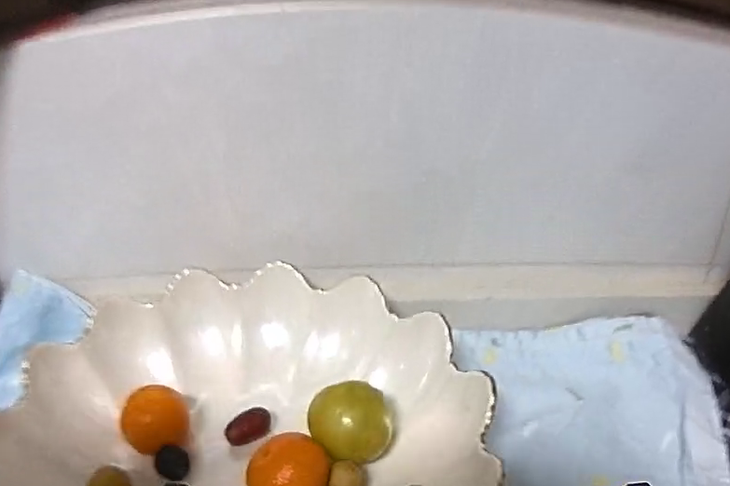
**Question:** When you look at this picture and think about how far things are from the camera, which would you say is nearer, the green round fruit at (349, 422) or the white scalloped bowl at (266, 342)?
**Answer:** green round fruit

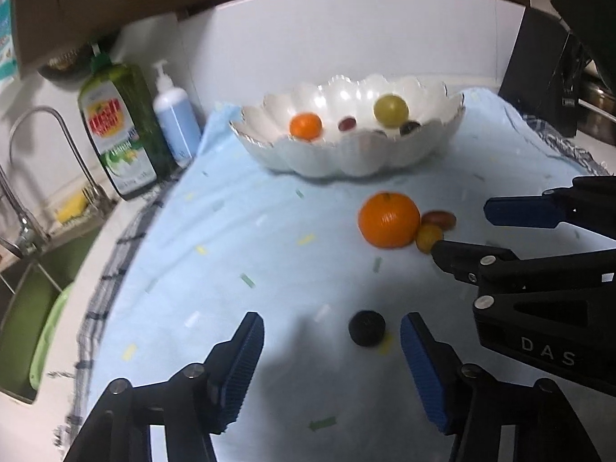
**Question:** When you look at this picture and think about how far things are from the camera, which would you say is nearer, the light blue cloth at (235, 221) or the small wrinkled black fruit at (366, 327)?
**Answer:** small wrinkled black fruit

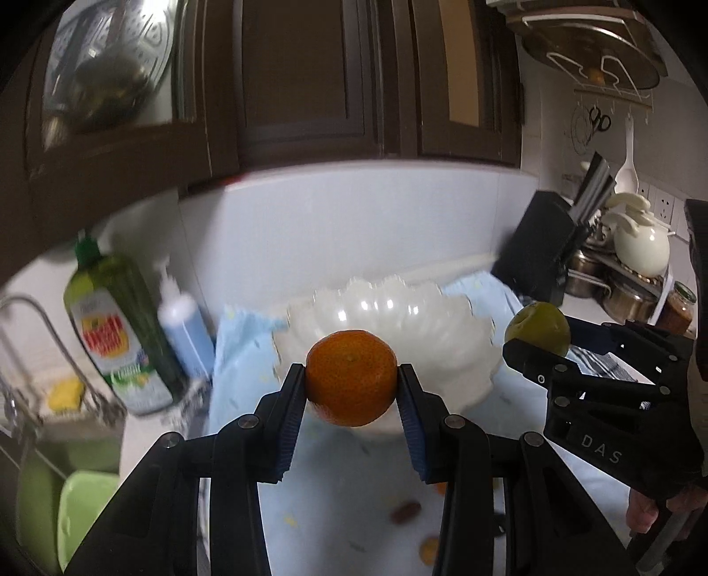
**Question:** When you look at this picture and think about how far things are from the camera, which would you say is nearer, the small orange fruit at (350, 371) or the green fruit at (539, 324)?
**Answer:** small orange fruit

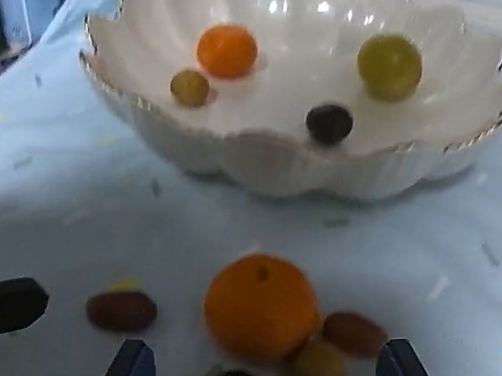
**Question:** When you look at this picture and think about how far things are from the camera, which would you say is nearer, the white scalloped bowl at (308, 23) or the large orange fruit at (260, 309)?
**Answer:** large orange fruit

